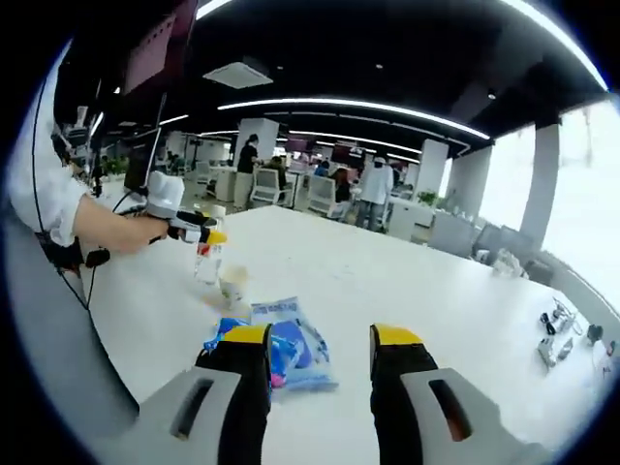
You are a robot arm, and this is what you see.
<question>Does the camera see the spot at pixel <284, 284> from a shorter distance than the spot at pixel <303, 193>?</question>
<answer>yes</answer>
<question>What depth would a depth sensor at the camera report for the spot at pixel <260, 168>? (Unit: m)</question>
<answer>2.96 meters</answer>
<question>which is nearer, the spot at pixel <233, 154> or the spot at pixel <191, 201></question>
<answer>the spot at pixel <191, 201></answer>
